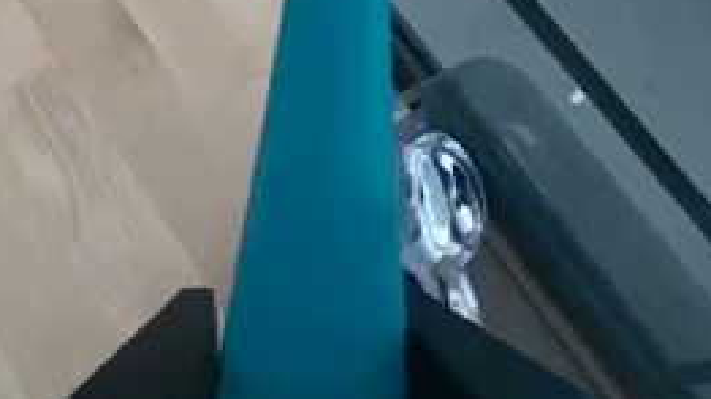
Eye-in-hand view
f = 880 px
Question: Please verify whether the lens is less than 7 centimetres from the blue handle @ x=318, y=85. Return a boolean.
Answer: False

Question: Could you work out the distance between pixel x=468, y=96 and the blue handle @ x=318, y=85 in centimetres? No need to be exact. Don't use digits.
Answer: Thirty-five centimetres

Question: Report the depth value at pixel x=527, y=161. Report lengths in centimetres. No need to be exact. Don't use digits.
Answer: Forty-four centimetres

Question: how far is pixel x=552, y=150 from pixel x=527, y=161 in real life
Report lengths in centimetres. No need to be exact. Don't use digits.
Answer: Two centimetres

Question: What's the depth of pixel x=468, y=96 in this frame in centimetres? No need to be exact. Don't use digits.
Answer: Forty-three centimetres

